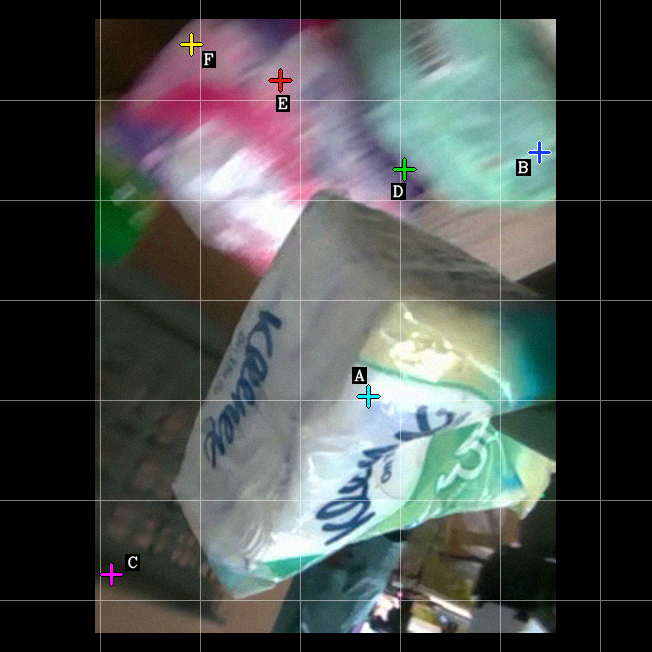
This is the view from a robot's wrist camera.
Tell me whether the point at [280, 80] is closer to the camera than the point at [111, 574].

Yes

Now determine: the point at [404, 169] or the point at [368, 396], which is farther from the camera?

The point at [404, 169]

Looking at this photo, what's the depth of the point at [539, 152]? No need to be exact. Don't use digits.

Nine inches

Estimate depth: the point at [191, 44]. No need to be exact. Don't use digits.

Nine inches

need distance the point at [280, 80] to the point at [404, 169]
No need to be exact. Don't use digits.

Three inches

